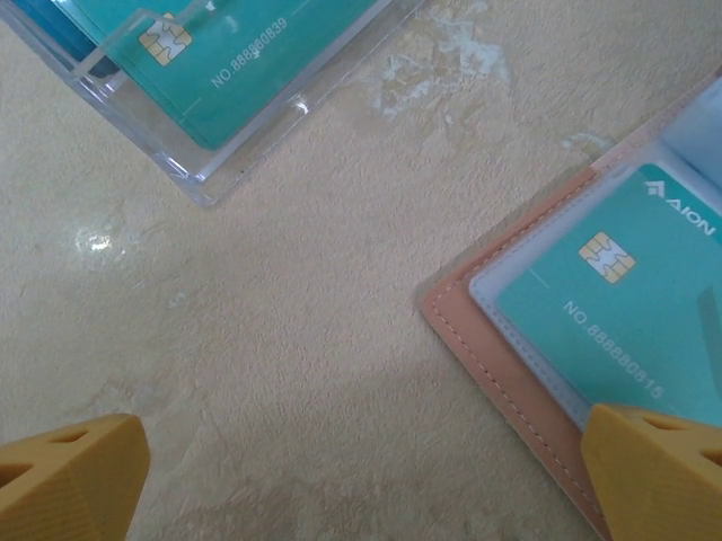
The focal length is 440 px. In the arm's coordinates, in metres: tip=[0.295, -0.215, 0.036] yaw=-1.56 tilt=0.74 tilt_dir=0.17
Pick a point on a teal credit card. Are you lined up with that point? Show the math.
Teal credit card: at (617, 304)
Where the gripper would land if lowered straight down: (371, 421)
Error right in the picture: about 0.059 m
Error up in the picture: about 0.027 m
Picture right, in the arm's axes = (cos(yaw), sin(yaw)) = (cos(-1.56), sin(-1.56)) = (0.011, -1.000)
Picture up, in the arm's axes = (-sin(yaw), cos(yaw)) = (1.000, 0.011)
Move = error right * picture right + error up * picture up = 0.059 * (0.011, -1.000) + 0.027 * (1.000, 0.011) = (0.028, -0.059) m
Goal = tip + move = (0.295, -0.215) + (0.028, -0.059) = (0.323, -0.274) m
Distance to move = sqrt(0.028^2 + (-0.059)^2) = 0.065 m
Lined up (within 0.02 m)? 0.065 >= 0.02, so no
